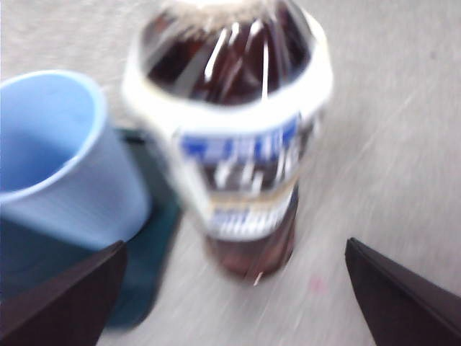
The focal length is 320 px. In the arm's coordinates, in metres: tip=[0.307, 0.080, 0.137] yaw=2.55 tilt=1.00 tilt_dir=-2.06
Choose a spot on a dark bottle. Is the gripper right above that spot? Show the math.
Dark bottle: at (238, 138)
Where the gripper would land: (262, 316)
Gap right in the picture ≈ 0.007 m (as if seen from straight overhead; perspective puts the point's pixel left of the landing spot)
Gap up in the picture ≈ 0.007 m
Picture right, in the arm's axes = (cos(yaw), sin(yaw)) = (cos(2.55), sin(2.55)) = (-0.830, 0.558)
Picture up, in the arm's axes = (-sin(yaw), cos(yaw)) = (-0.558, -0.830)
Move = gap right × picture right + gap up × picture up = 0.007 × (-0.830, 0.558) + 0.007 × (-0.558, -0.830) = (-0.010, -0.002) m
Goal = tip + move = (0.307, 0.080) + (-0.010, -0.002) = (0.297, 0.078) m
Length of the move = √((-0.010)² + (-0.002)²) = 0.010 m
Lined up (within 0.02 m)? 0.010 < 0.02, so yes
